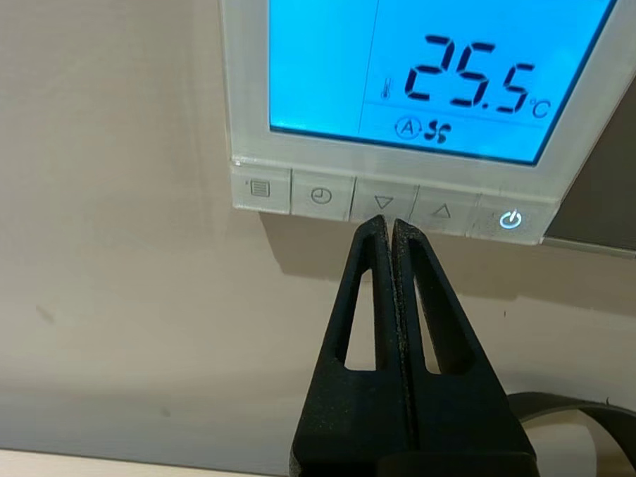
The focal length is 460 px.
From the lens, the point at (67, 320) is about 8.0in away.
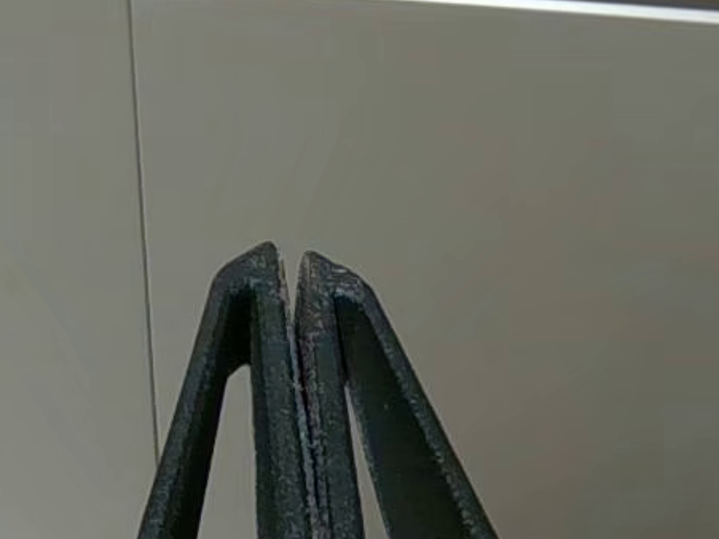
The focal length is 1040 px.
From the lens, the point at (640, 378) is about 14.0in away.
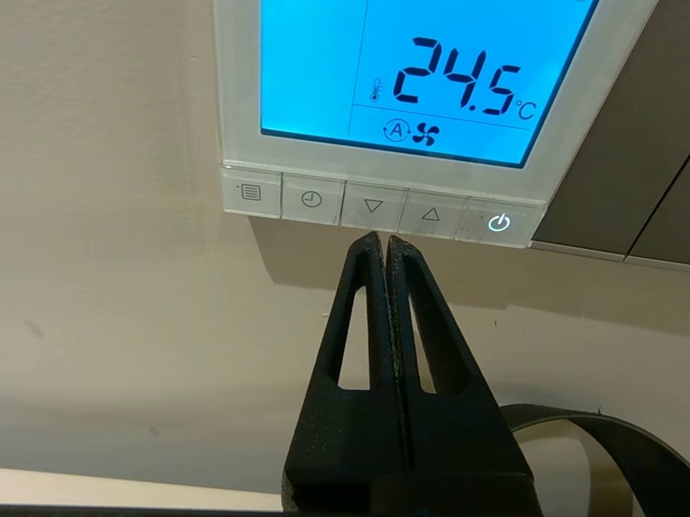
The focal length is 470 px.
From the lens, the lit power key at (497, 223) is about 4.9in away.
